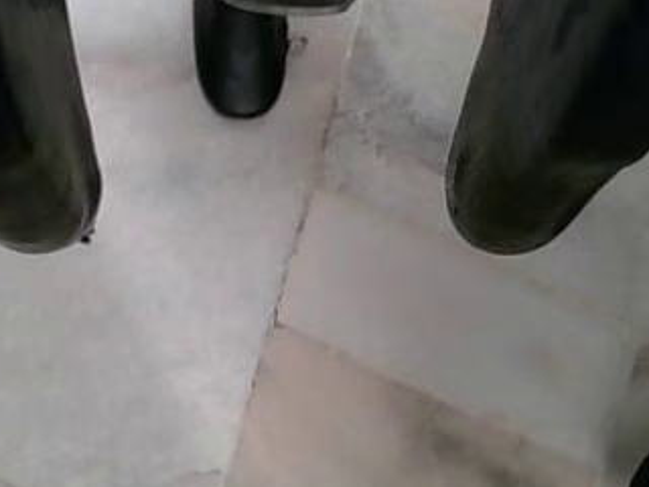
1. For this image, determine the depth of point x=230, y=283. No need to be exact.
63 cm
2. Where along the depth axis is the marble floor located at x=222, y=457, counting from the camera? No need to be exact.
64 cm
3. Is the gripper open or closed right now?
The gripper looks open, with a wide gap between its left and right fingers.
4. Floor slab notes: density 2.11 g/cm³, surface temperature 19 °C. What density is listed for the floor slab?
The floor slab's listed density is 2.11 g/cm³.
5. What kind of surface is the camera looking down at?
It's looking down at a pale stone floor, which looks like marble slabs with visible seams.
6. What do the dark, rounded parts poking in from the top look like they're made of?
They look like they're made of smooth black plastic or rubber.
